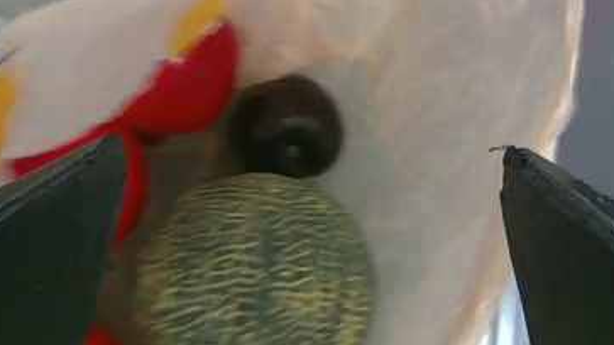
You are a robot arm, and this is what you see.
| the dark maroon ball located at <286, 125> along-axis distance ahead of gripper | 13 cm |
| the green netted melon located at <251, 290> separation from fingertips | 15 cm |
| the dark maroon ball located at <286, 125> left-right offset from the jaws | Left 2 cm |
